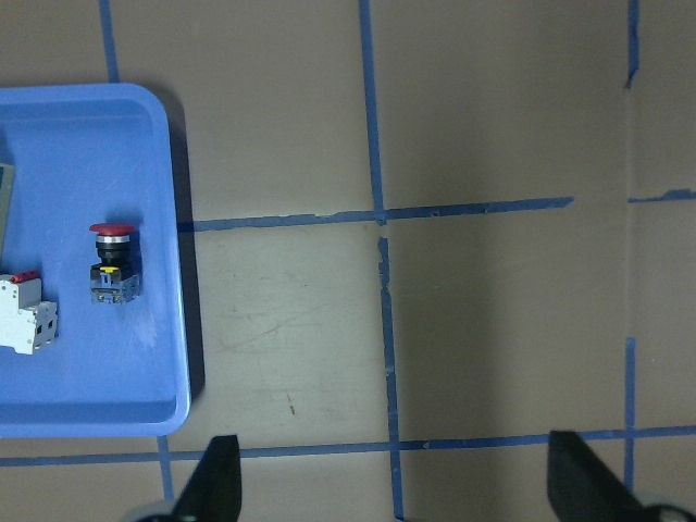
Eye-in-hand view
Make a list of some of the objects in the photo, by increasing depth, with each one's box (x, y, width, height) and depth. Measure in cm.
- white circuit breaker: [0, 273, 58, 82]; 47.2 cm
- blue plastic tray: [0, 84, 190, 353]; 48.1 cm

